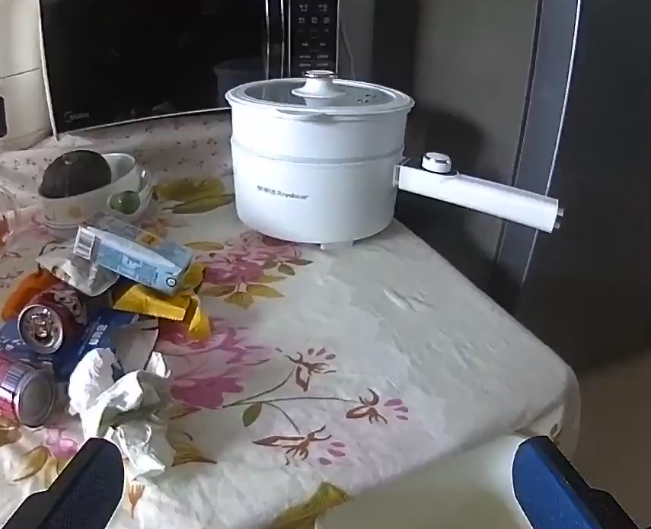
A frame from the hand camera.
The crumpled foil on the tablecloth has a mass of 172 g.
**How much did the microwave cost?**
The photo can't show what the microwave cost.

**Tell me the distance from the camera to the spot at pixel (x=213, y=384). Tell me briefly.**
It's 37.6 cm away.

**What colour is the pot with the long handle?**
White

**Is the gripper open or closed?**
Open

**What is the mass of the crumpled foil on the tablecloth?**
172 g

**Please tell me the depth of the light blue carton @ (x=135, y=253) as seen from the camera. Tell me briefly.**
It's 43.2 cm away.

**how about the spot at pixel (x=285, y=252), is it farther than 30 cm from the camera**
yes

